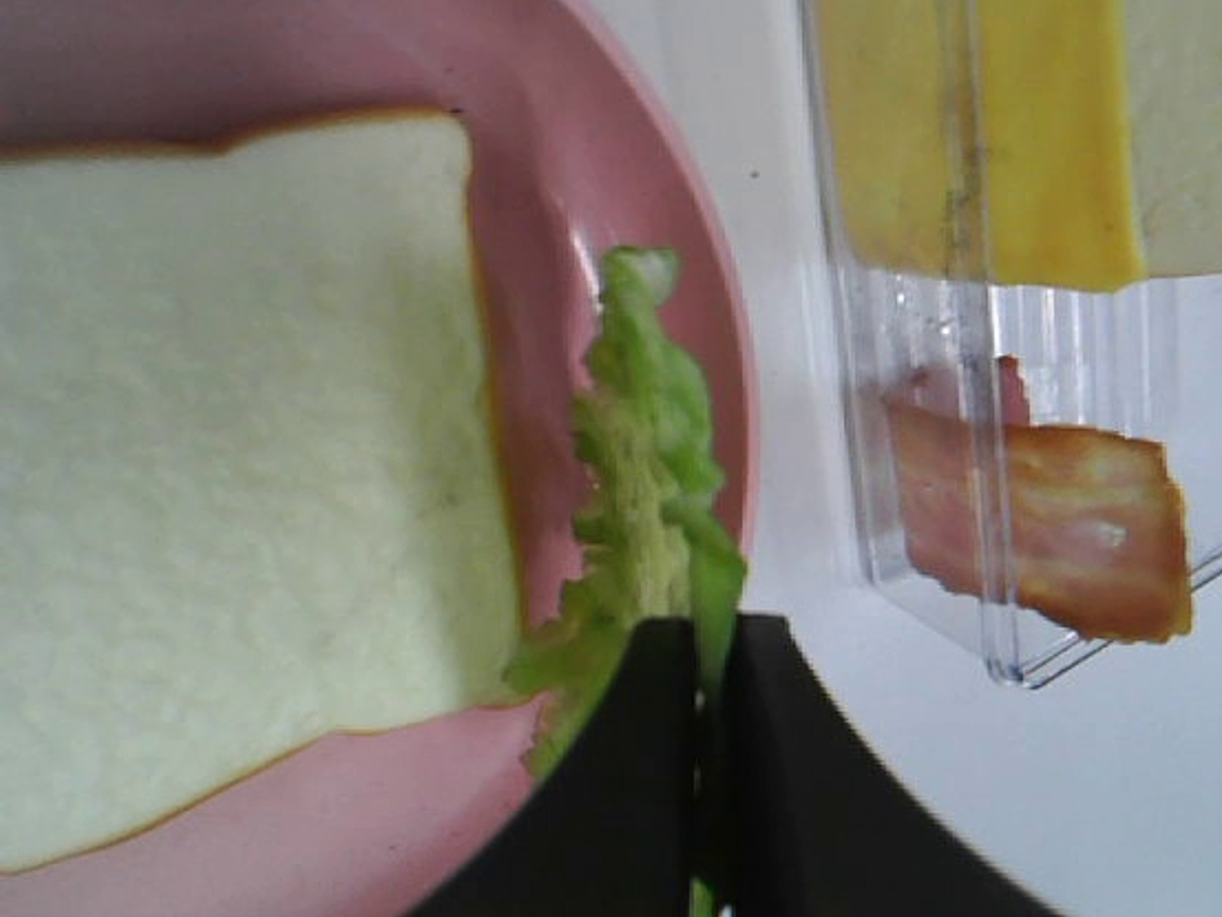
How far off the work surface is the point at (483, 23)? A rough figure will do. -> It's 2 cm up.
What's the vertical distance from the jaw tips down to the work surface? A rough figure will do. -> The tips are 10 cm up.
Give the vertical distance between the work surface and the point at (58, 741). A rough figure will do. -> Its height is 3 cm.
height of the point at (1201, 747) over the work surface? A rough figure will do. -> It's 0 cm up.
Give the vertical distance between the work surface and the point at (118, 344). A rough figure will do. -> Its height is 3 cm.
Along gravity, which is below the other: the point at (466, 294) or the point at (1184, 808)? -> The point at (1184, 808) is lower.
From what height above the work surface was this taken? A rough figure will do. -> It's 20 cm up.
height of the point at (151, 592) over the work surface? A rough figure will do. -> It's 3 cm up.
